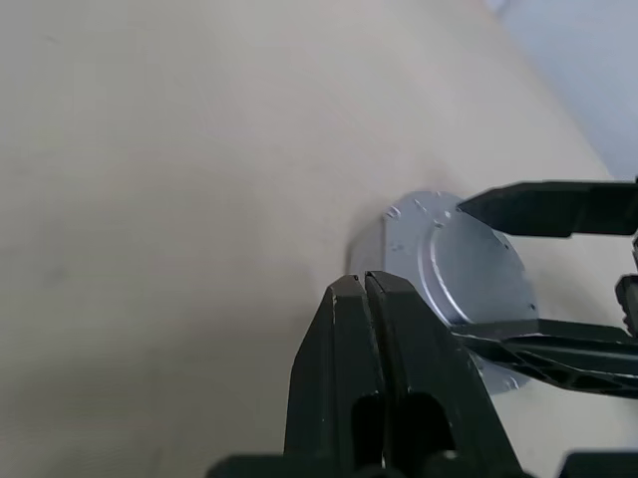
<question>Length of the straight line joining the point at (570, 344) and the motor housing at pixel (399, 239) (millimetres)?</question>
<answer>70 mm</answer>
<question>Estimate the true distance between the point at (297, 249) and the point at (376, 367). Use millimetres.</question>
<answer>107 mm</answer>
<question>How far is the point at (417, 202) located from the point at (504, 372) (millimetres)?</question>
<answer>79 mm</answer>
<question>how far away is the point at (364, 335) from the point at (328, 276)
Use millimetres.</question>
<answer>100 mm</answer>
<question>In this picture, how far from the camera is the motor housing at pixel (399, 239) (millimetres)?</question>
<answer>163 mm</answer>
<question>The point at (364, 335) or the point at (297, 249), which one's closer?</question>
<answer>the point at (364, 335)</answer>
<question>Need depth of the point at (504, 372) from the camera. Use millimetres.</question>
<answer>149 mm</answer>
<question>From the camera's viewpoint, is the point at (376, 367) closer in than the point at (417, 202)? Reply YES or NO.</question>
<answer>YES</answer>
